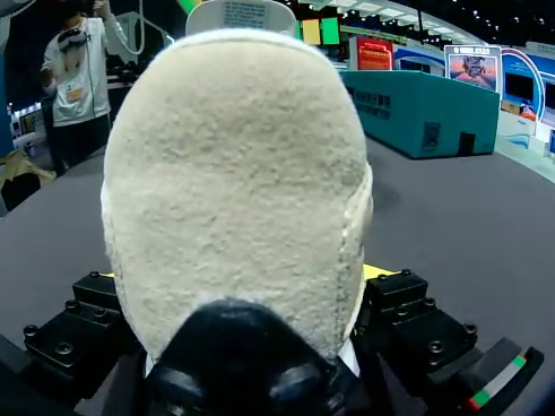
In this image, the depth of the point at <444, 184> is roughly 25.9 centimetres.
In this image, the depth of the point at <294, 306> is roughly 5.2 centimetres.
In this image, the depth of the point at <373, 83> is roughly 40.4 centimetres.
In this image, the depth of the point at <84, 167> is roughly 32.7 centimetres.
